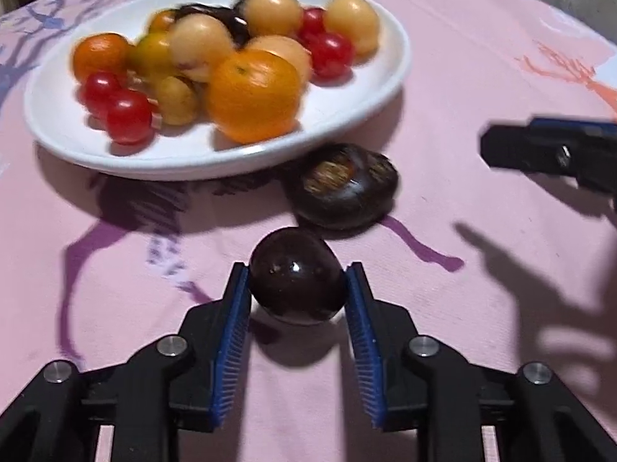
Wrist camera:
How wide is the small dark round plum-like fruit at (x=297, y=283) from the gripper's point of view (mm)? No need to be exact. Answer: 28
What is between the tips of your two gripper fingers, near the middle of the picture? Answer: A dark, round, shiny fruit
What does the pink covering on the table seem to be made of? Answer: Fabric, like a tablecloth
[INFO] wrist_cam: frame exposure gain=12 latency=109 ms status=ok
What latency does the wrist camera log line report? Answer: 109 ms
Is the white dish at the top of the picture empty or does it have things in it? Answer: It has various fruits in it.
